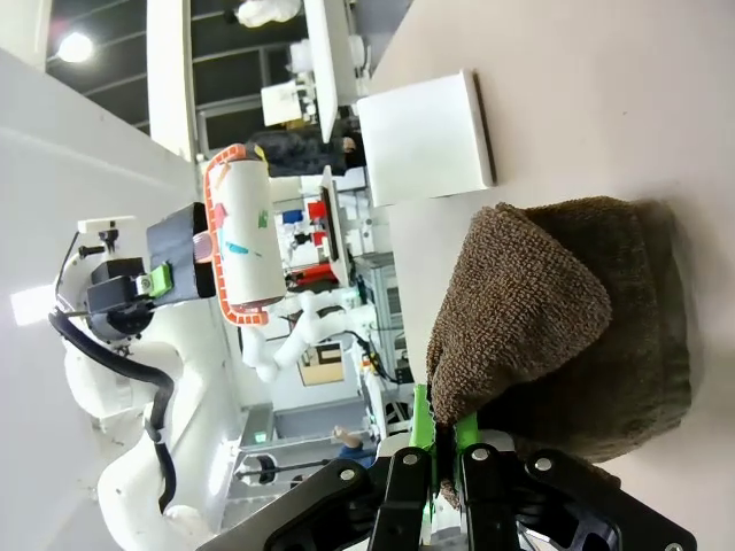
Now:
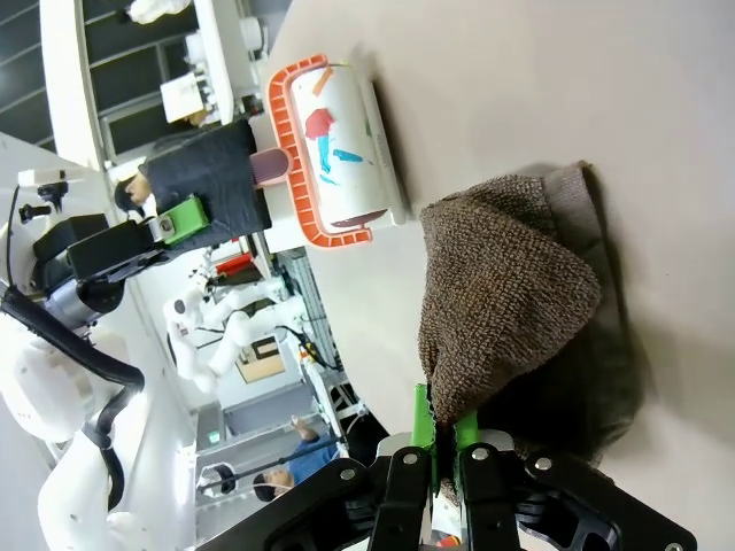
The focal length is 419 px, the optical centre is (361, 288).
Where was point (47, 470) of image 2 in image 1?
[90, 429]
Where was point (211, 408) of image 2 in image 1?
[263, 408]
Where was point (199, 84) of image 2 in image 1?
[299, 93]
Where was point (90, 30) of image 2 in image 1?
[196, 26]
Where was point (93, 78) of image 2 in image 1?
[195, 73]
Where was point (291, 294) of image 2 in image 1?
[363, 303]
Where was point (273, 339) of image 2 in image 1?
[338, 346]
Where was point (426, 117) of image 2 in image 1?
[513, 98]
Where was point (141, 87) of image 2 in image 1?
[242, 88]
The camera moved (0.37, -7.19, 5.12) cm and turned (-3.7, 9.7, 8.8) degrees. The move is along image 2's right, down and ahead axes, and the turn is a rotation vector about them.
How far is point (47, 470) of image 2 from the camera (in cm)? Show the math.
Match in image 1: (90, 429)
Lens distortion: too large to triangulate
Estimated depth: about 195.2 cm
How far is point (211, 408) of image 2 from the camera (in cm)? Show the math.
Match in image 1: (263, 408)
Lens distortion: too large to triangulate
Estimated depth: about 544.5 cm
